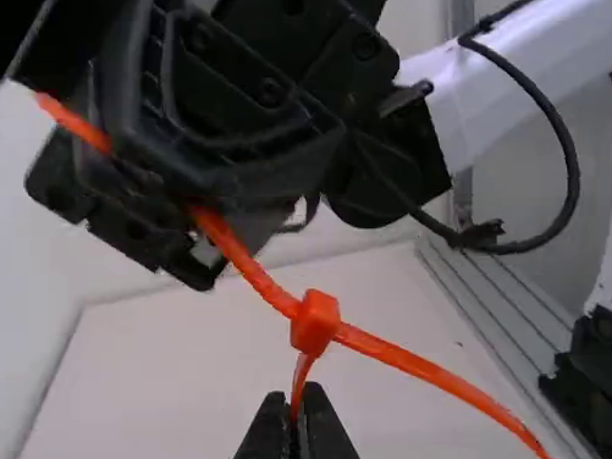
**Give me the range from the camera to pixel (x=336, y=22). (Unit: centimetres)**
About 14.6 cm.

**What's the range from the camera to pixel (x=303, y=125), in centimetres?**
About 13.8 cm.

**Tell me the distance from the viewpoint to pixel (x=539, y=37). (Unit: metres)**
About 0.251 m.

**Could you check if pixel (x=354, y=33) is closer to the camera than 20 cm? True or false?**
True.

